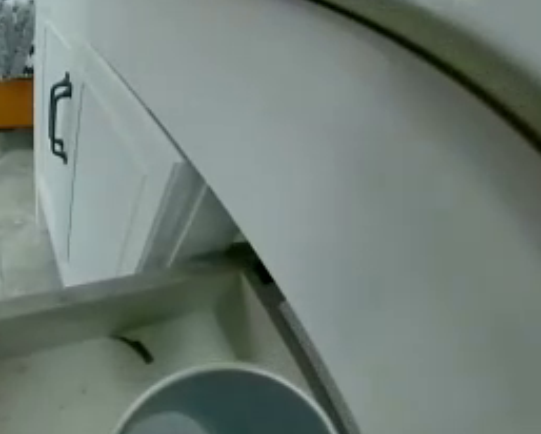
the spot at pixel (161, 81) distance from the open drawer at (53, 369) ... 20.4 cm
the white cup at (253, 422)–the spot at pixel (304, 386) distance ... 8.6 cm
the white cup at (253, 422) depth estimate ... 11.7 cm
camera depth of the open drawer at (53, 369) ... 15.9 cm
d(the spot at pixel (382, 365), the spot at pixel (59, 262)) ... 65.1 cm
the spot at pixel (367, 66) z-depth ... 9.4 cm
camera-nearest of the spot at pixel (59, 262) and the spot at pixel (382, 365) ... the spot at pixel (382, 365)
